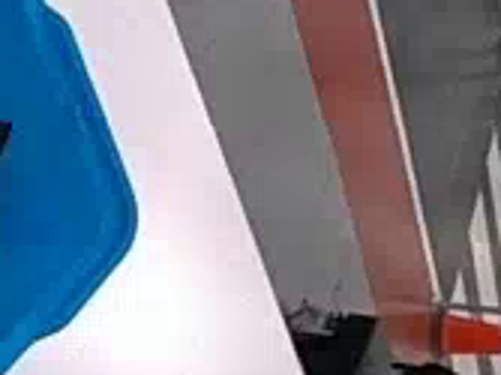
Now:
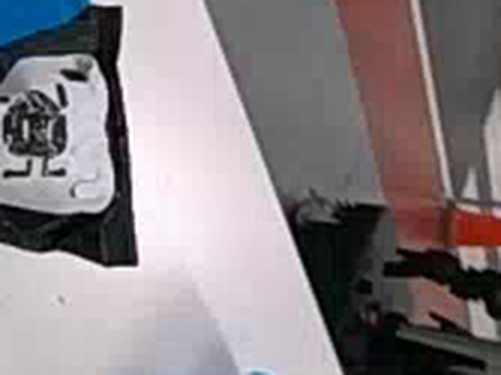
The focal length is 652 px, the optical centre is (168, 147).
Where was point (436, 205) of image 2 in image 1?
[428, 311]
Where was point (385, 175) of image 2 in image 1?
[376, 281]
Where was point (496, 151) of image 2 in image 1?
[482, 255]
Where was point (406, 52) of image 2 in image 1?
[390, 157]
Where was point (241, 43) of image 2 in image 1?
[232, 153]
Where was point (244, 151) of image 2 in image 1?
[259, 295]
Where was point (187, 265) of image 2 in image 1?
out of view
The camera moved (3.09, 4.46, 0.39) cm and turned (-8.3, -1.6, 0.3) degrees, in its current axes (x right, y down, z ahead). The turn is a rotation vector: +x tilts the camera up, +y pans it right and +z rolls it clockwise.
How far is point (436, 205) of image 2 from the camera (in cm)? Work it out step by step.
In image 1: (428, 311)
Lens distortion: small
With the camera's turn undone = (428, 311) rotated by (8.3, 1.6, -0.3) degrees = (443, 213)
Shift in y = 213 - 205 = 8 px, too small to triangulate
Estimated depth ≈ 377.5 cm
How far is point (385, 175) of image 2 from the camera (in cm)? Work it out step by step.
In image 1: (376, 281)
Lens distortion: small
With the camera's turn undone = (376, 281) rotated by (8.3, 1.6, -0.3) degrees = (393, 184)
Shift in y = 184 - 175 = 9 px, too small to triangulate
Estimated depth ≈ 308.1 cm
